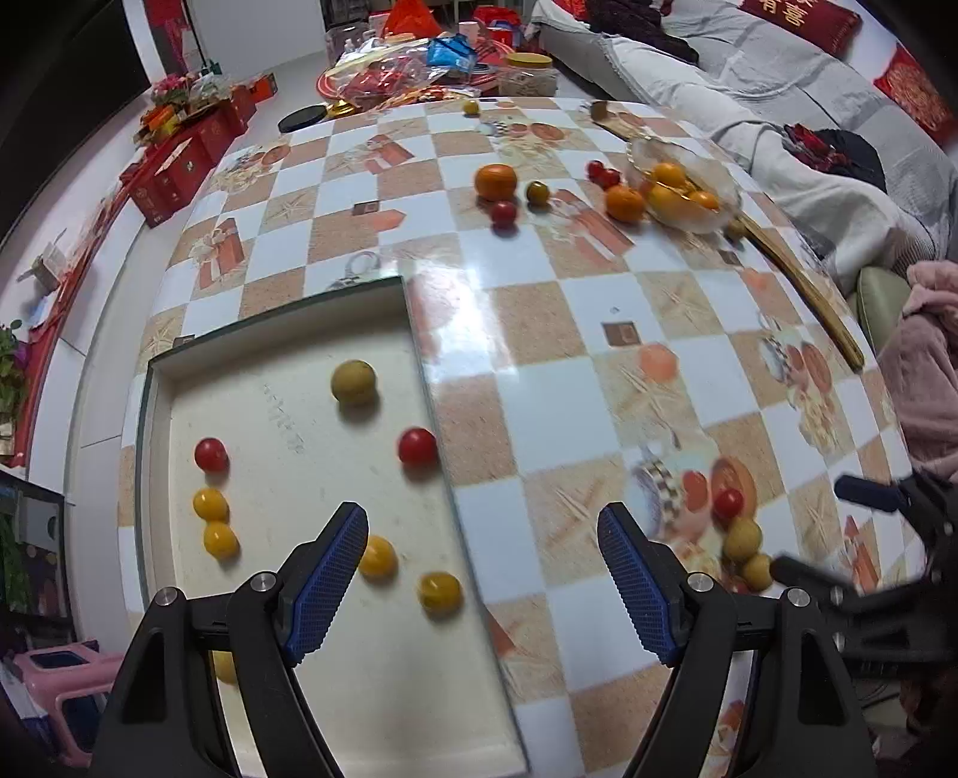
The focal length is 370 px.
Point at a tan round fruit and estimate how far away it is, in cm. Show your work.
Location: (354, 382)
Opposite edges: (352, 359), (354, 404)
Size in the image = √((354 − 352)² + (404 − 359)²) = 45 px
True size ≈ 2.5 cm
Distance = focal length × true size ÷ size in the image = 370 × 2.5 ÷ 45 = 20.6 cm
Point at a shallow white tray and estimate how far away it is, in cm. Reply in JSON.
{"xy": [414, 336], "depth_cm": 21.6}
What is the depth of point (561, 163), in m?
0.320
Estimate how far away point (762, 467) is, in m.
0.203
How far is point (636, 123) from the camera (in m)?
0.383
